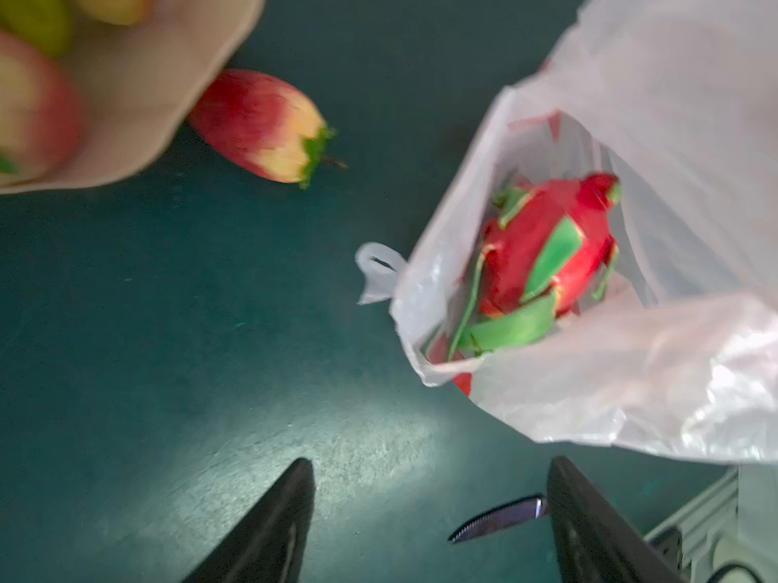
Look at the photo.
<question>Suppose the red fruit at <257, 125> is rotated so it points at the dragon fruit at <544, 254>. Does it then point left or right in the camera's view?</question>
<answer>right</answer>
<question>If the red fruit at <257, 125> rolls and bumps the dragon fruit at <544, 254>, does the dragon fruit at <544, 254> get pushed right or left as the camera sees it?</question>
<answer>right</answer>
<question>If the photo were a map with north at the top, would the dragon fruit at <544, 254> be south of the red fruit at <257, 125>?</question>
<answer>yes</answer>
